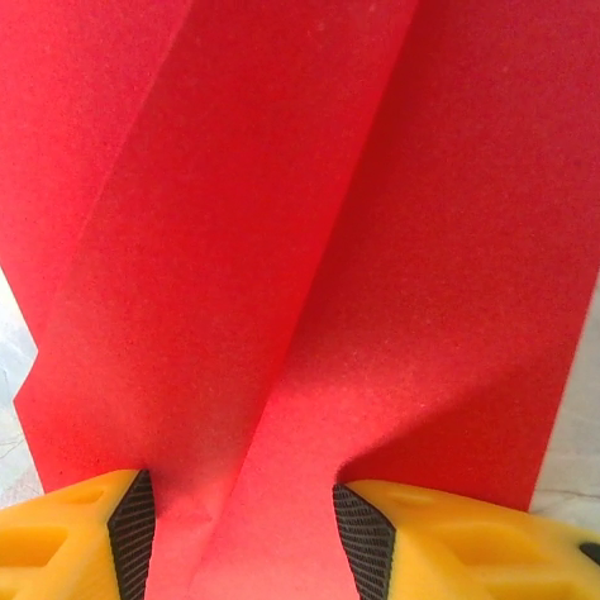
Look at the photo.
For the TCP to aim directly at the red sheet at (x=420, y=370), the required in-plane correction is 21 mm right and 37 mm up.
